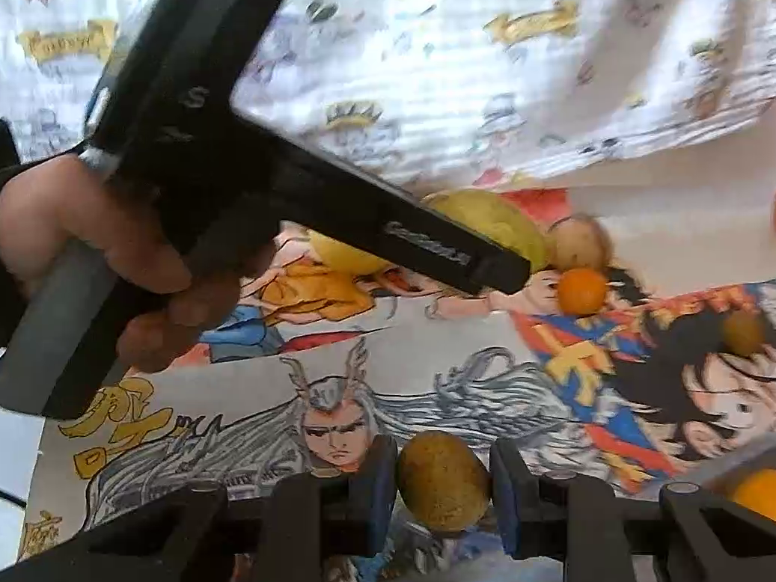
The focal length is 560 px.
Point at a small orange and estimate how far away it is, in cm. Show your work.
Position in the image: (581, 291)
Opposite edges: (555, 292), (608, 292)
Apparent span = 608 - 555 = 53 px
Real span ~ 3.3 cm
Depth = focal length * real span / apparent span = 560 * 3.3 / 53 = 34.9 cm
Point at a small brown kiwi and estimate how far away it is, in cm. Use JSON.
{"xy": [443, 489], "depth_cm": 12.5}
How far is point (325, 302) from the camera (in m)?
0.335
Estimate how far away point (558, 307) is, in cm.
34.0
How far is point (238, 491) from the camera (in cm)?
20.3
